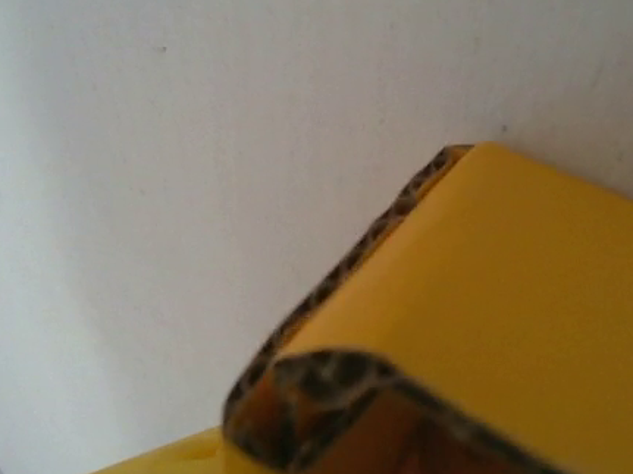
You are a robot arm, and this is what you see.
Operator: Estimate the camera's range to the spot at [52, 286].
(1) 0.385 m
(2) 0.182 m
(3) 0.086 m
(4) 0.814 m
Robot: 2
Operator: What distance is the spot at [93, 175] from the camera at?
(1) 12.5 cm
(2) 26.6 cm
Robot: 1
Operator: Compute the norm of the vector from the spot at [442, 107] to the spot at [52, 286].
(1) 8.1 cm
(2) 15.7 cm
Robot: 2
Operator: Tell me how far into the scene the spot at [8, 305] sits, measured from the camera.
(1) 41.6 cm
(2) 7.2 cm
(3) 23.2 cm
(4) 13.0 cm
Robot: 3
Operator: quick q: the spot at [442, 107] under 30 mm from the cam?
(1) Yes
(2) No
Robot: 2
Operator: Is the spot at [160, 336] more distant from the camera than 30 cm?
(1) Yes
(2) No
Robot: 2
